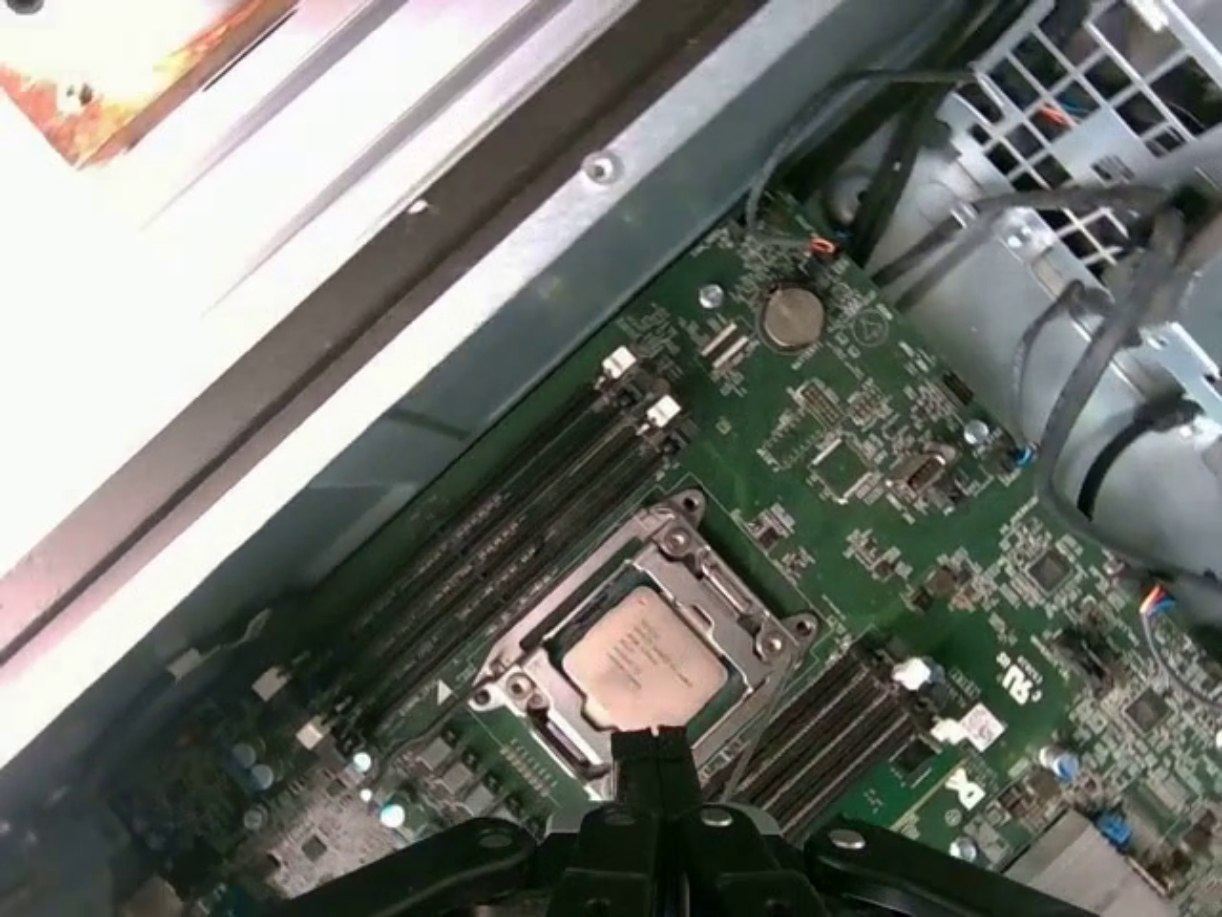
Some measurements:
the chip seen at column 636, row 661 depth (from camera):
24.3 cm
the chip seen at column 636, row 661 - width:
4.4 cm
